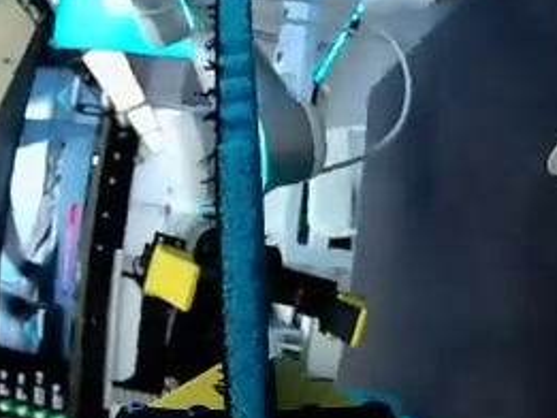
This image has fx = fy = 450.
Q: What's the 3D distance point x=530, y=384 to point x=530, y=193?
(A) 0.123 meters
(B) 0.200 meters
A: B
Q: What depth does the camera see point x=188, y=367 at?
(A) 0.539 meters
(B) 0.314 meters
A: B
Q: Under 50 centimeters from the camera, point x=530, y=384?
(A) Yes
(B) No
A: A
